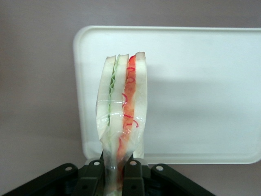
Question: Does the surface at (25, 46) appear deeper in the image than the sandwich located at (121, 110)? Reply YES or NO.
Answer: YES

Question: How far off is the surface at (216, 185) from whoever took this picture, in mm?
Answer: approx. 362mm

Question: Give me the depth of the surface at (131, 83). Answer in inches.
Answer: approx. 5.5in

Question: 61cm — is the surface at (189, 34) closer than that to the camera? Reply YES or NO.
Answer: YES

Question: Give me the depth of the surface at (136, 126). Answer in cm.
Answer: approx. 12.5cm

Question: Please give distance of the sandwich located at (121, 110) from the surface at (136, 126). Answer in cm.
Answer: approx. 1.7cm

